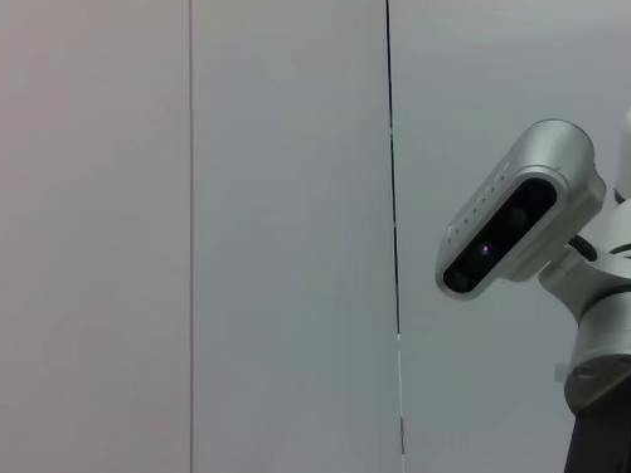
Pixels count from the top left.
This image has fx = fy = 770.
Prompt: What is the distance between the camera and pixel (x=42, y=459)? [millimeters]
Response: About 460 mm.

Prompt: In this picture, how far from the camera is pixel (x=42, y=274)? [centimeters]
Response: About 47.1 cm.

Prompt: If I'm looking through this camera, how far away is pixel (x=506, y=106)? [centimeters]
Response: About 90.6 cm.

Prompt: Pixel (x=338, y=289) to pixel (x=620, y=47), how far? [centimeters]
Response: About 41.3 cm.

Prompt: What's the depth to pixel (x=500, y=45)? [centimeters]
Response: About 91.7 cm.

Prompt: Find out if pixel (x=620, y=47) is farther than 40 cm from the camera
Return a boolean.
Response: True

